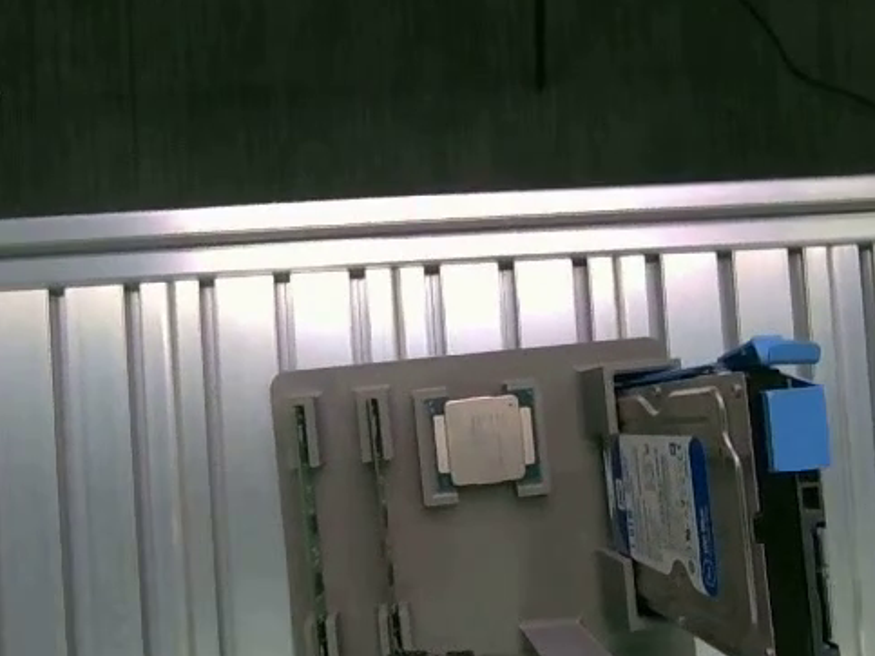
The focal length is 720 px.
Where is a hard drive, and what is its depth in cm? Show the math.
Location: (718, 453)
Edge pixels: (712, 368), (729, 654)
Apparent size = √((729 − 712)² + (654 − 368)²) = 287 px
True size ≈ 10.2 cm
Distance from the camera = focal length × true size ÷ apparent size = 720 × 10.2 ÷ 287 = 25.6 cm
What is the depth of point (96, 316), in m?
0.38
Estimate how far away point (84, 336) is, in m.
0.37
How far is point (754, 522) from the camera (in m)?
0.23
